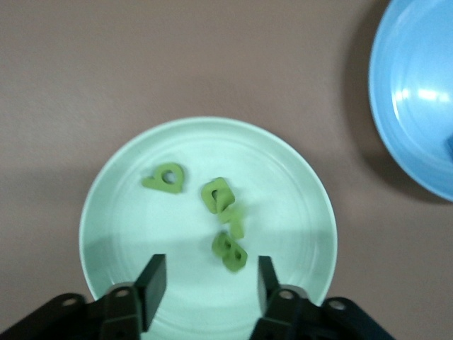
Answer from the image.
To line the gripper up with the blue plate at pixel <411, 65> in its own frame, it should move 151 mm right and 141 mm up.
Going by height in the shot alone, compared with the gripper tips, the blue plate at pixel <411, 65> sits higher.
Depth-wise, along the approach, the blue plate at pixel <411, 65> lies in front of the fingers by 58 mm.
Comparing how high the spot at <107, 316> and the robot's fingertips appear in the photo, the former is lower.
